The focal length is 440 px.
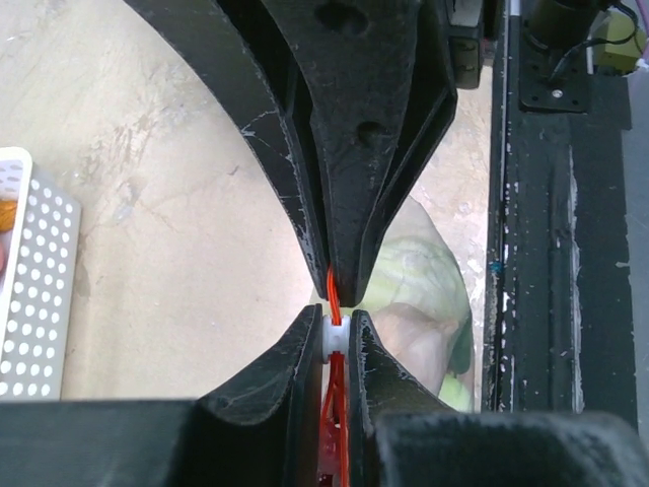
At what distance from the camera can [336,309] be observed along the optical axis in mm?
137

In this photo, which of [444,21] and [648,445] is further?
[648,445]

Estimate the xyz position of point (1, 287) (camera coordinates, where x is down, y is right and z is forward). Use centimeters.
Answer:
(4.1, -29.7, 42.5)

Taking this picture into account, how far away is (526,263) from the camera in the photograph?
384 millimetres

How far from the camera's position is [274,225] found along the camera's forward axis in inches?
16.78

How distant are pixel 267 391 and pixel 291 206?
5.6 centimetres

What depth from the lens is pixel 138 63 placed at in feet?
1.676

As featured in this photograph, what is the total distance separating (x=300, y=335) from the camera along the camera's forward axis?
0.115m

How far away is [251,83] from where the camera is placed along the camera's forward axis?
91 mm

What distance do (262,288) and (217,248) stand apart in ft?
0.198

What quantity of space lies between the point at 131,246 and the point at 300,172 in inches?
14.55

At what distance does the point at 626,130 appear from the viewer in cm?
41.3

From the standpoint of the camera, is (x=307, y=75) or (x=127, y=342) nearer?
(x=307, y=75)

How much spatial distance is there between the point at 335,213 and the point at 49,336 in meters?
0.363

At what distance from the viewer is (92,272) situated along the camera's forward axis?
429 millimetres

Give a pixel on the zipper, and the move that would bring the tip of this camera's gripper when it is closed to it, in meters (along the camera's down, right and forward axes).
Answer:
[333,287], offset (-0.011, -0.002, -0.006)

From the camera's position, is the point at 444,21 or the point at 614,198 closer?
the point at 444,21

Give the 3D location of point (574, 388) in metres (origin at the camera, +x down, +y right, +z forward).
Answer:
(0.120, 0.206, 0.343)
